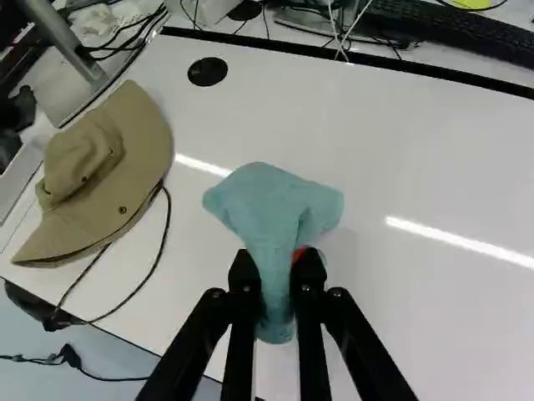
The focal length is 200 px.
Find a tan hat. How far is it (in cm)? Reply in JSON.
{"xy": [101, 175], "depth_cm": 32.0}
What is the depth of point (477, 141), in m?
0.342
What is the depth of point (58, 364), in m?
0.914
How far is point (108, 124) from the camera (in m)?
0.334
